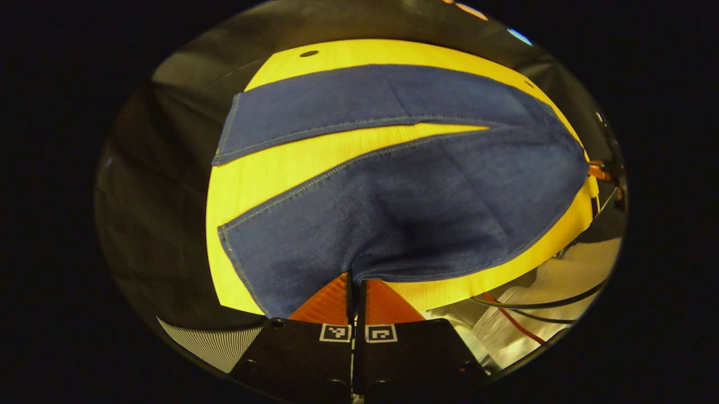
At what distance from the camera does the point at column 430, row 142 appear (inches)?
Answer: 7.6 inches
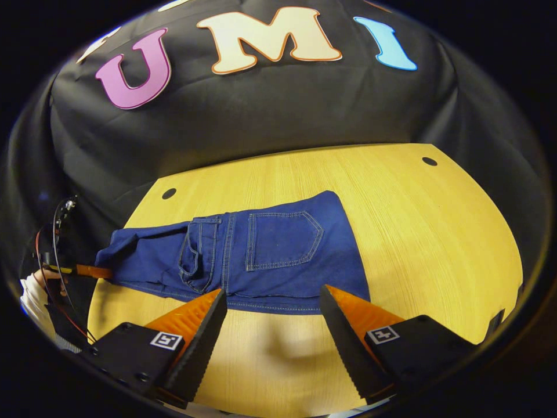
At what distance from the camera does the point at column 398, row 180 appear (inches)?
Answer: 16.8 inches
